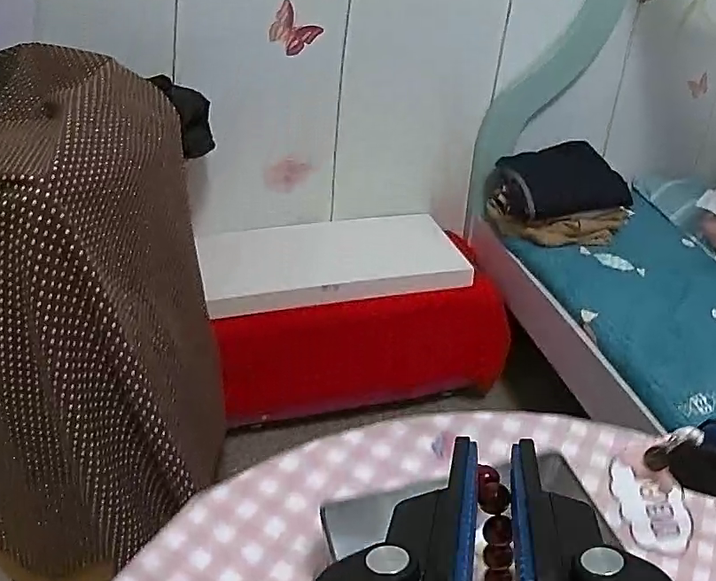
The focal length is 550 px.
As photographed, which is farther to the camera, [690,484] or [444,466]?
[444,466]

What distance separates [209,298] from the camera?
43.28 inches

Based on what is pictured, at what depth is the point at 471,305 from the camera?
1215 mm

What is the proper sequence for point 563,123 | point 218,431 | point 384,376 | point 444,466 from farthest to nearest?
1. point 563,123
2. point 384,376
3. point 218,431
4. point 444,466

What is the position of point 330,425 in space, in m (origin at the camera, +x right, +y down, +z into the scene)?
(-0.073, 0.323, 1.297)

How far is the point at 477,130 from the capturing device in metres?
1.364

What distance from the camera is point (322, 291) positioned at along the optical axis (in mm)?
1155

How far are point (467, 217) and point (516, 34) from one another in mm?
526

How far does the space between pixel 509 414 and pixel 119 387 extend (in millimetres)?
448

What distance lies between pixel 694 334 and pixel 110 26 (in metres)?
1.429

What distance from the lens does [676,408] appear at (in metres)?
0.778

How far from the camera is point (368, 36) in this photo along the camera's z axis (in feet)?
3.882

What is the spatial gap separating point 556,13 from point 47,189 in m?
1.249

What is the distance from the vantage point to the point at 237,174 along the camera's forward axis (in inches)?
51.08

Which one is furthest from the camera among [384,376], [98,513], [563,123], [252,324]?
[563,123]

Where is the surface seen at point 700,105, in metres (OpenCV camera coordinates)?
(1.059, -0.621, 1.423)

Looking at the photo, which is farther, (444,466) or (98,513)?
(98,513)

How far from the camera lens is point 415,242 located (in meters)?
1.312

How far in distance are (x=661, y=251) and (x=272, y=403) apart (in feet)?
3.394

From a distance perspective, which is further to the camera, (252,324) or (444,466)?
(252,324)

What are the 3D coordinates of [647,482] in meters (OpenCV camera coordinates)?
(0.208, 0.143, 0.342)

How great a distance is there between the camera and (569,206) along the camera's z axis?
121.1 centimetres

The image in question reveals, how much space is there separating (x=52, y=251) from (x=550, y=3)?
1.258 meters
